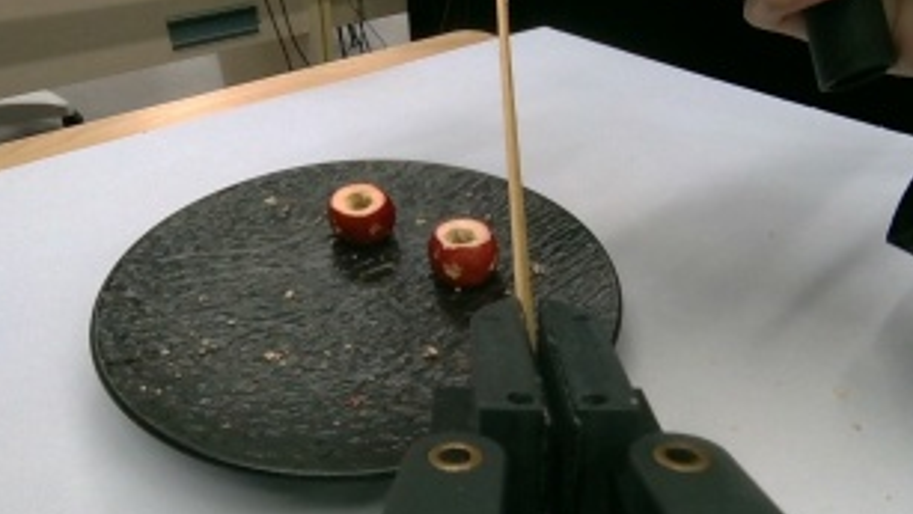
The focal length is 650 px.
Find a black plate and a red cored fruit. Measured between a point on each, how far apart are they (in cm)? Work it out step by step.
Black plate: pixel (281, 340), depth ~ 25.1 cm
Red cored fruit: pixel (462, 242), depth ~ 28.9 cm
Gap in the image plane ~ 8.3 cm
Depth gap = 28.9 - 25.1 = 3.8 cm
Distance = sqrt(gap in the image plane**2 + depth gap**2) = sqrt(8.3**2 + 3.8**2) = 9.1 cm
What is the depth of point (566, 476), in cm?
8.0
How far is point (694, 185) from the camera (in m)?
0.39
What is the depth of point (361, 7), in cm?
146.4
